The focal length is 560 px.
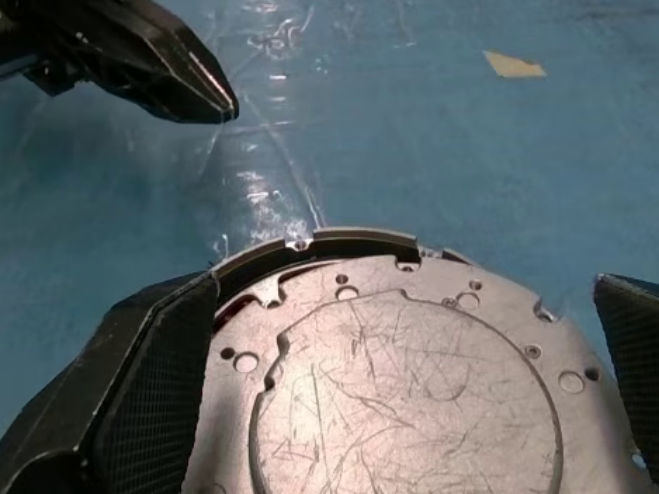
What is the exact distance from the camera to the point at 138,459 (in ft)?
0.223

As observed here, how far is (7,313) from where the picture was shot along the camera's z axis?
0.175 metres

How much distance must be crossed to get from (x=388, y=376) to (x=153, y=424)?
0.040m

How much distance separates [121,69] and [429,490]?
14.3 centimetres

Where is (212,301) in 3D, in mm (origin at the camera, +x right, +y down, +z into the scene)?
(-20, 9, 95)

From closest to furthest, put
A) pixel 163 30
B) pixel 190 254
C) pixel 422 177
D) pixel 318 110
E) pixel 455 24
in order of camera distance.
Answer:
pixel 163 30 < pixel 190 254 < pixel 422 177 < pixel 318 110 < pixel 455 24

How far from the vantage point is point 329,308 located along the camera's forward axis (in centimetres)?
10.8

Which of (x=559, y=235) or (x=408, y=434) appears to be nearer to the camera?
(x=408, y=434)

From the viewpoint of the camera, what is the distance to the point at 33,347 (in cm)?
16.6

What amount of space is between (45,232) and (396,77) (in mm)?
172

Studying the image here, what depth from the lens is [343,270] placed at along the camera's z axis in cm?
11.8

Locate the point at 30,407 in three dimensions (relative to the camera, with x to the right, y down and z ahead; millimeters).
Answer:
(-35, 19, 64)

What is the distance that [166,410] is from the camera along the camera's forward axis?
76 mm

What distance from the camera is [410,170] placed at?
0.726 feet

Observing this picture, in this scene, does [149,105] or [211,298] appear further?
[149,105]

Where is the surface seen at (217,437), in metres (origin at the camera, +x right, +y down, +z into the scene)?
(-0.019, 0.032, 0.093)

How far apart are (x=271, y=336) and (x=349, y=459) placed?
1.19 inches

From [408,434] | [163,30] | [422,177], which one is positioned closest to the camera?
[408,434]

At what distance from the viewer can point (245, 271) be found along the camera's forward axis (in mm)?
128

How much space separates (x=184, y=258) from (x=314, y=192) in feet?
0.181

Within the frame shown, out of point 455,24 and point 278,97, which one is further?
point 455,24

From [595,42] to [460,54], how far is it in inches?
3.05

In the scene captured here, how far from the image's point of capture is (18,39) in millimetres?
183
